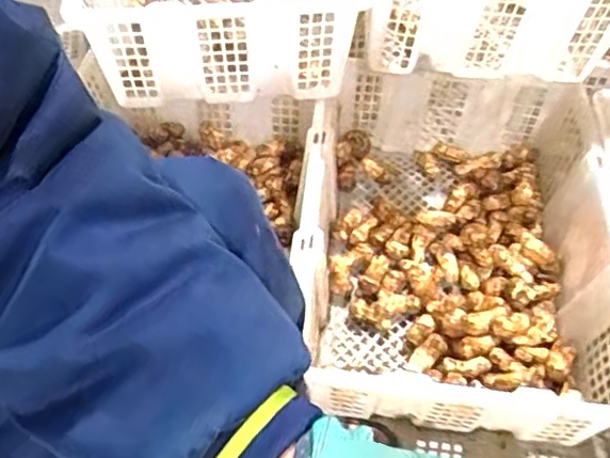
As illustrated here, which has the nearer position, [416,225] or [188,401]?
[188,401]

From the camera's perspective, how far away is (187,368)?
10.16 inches

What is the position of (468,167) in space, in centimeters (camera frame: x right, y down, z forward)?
(24.5, -9.4, 94.9)

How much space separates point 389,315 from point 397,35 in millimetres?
362

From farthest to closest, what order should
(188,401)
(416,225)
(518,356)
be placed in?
(416,225) → (518,356) → (188,401)

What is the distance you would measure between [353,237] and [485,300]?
194mm

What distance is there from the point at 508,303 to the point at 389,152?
306mm

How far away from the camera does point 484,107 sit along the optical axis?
0.911 metres

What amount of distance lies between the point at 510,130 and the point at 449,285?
0.888ft

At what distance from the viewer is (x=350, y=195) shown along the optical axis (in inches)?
37.14

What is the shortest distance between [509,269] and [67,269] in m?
0.680

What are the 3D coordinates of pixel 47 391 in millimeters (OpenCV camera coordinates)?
(-116, 73, 282)

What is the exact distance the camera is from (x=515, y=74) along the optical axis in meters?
0.844

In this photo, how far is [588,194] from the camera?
0.806 metres

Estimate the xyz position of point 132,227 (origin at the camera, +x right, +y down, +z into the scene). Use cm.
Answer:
(-8.0, -0.1, 28.7)

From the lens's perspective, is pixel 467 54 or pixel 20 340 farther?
pixel 467 54

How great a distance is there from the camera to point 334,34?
742 millimetres

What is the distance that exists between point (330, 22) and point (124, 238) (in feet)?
1.702

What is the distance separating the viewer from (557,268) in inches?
32.82

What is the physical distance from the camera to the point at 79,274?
26.4 cm

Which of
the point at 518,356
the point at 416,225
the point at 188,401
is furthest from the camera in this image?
the point at 416,225

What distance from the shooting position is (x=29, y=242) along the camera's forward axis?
0.874ft

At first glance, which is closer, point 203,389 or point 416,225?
point 203,389
